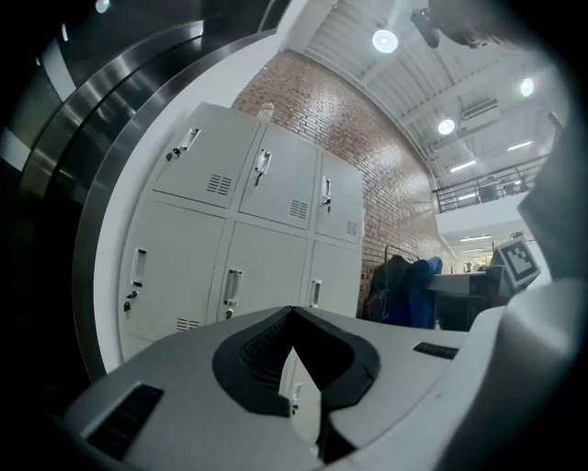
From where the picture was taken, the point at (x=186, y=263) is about 33 cm away.
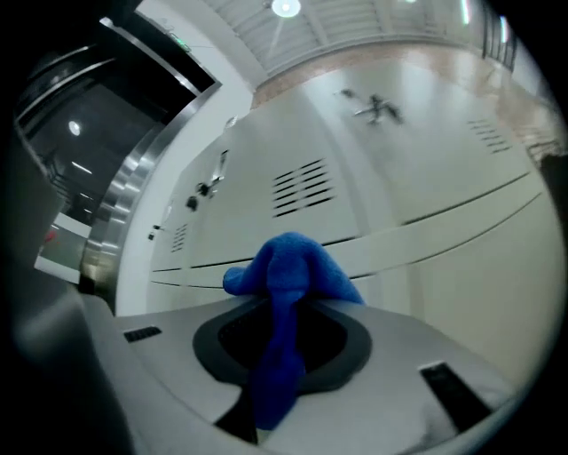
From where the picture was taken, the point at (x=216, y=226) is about 20 cm away.
